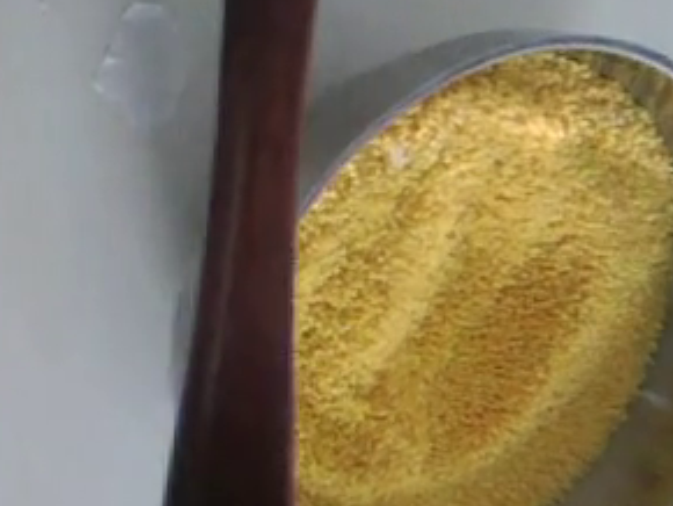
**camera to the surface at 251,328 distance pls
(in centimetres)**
The surface at 251,328 has a depth from the camera of 11 centimetres.

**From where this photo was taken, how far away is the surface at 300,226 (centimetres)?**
Along the camera's viewing axis, the surface at 300,226 is 22 centimetres out.

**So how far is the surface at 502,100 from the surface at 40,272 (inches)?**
Taking depth into account, the surface at 502,100 and the surface at 40,272 are 4 inches apart.

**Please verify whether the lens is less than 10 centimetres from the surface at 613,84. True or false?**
false

